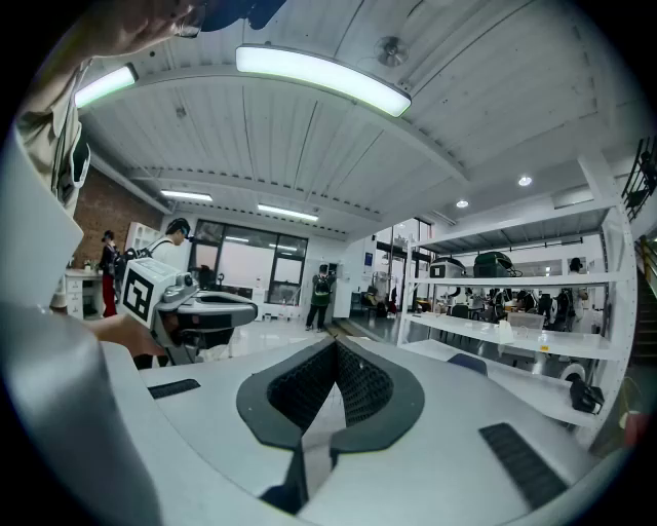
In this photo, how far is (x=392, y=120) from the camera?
106.4cm

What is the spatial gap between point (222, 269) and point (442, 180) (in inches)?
220.08

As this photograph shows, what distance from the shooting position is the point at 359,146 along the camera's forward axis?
160.3 cm

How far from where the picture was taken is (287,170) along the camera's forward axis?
2177 millimetres

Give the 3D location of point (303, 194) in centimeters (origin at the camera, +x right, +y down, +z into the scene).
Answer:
(-63.3, -126.6, 275.2)

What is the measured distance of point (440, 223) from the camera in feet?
23.131

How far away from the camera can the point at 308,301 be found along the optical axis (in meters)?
4.438

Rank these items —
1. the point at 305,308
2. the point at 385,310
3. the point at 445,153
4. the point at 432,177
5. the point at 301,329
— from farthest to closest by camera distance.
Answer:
the point at 385,310
the point at 305,308
the point at 301,329
the point at 432,177
the point at 445,153

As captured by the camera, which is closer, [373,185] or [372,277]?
[373,185]

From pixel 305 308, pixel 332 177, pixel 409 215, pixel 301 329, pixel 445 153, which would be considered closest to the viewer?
pixel 445 153

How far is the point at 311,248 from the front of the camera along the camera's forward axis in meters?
4.798

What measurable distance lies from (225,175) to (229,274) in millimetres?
2913

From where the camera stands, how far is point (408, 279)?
1.753m

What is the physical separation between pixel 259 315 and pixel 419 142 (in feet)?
15.202

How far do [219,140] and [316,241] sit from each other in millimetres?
3651

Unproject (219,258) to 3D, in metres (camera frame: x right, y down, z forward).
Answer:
(-3.515, -0.109, 3.990)

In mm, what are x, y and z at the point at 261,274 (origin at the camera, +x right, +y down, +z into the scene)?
(-2291, 388, 4419)

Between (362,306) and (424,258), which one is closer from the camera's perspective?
(362,306)

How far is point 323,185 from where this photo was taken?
8.336 feet

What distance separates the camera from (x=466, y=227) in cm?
616.0

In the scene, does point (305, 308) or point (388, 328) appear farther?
point (305, 308)

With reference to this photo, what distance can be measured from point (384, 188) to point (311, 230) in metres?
2.878

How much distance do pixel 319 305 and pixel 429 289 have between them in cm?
580.7
